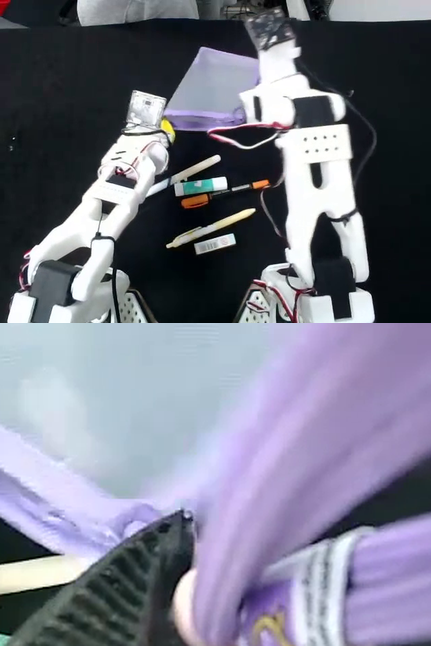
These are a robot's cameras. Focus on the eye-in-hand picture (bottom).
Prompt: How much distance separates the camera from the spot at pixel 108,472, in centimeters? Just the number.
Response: 25.8

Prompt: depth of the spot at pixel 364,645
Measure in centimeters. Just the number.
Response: 9.1

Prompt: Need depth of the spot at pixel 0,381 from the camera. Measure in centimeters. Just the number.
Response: 26.1

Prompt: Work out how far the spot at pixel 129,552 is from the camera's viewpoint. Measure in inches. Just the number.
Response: 4.6

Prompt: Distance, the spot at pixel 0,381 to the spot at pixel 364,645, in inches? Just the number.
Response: 8.4

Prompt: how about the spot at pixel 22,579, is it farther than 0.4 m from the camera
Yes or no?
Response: no

